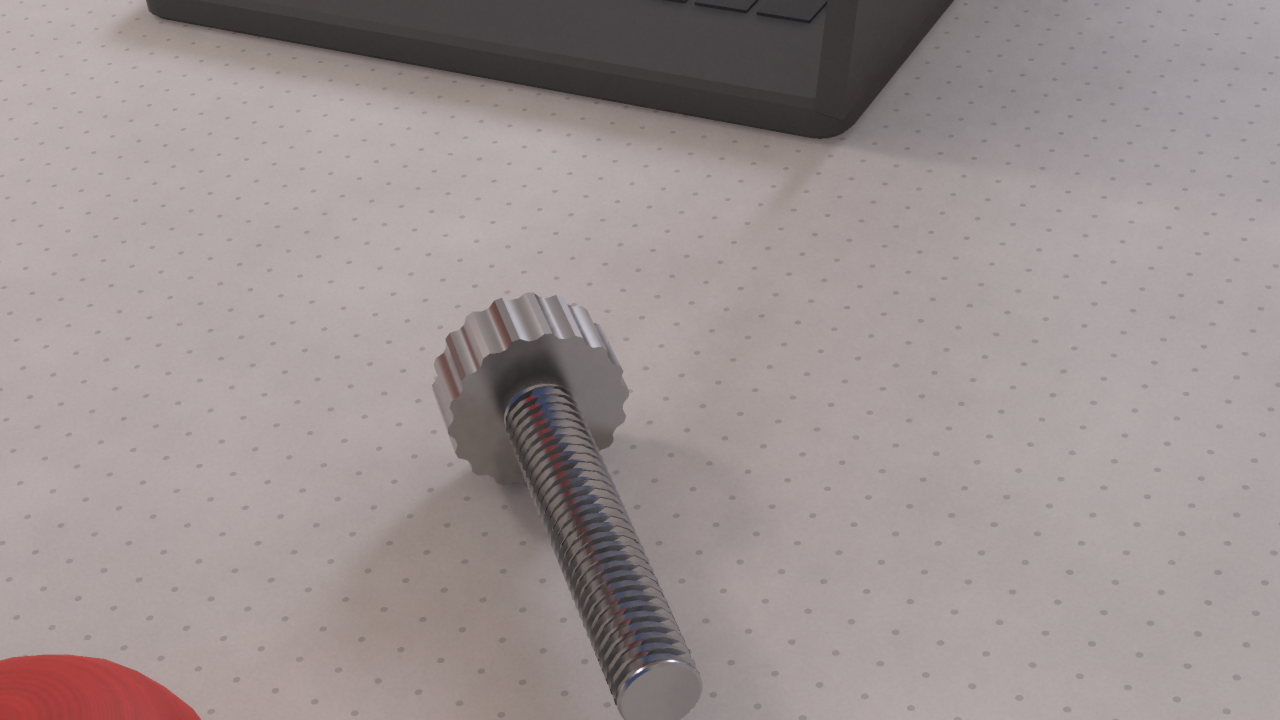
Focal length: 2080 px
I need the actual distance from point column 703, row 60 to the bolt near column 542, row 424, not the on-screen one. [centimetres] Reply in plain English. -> The distance is about 17.5 cm.
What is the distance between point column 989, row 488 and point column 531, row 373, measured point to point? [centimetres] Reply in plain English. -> Roughly 9.6 cm in a straight line.
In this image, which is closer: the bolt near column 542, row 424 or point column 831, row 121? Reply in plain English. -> Looks like the bolt near column 542, row 424.
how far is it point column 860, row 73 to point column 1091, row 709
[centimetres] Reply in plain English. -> approx 21.0 cm
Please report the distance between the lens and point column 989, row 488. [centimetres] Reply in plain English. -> Roughly 42.6 cm.
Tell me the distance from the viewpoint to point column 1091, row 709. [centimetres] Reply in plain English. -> Looks like 37.5 cm.
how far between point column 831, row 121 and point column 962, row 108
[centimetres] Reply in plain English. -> Somewhere around 3.7 cm.
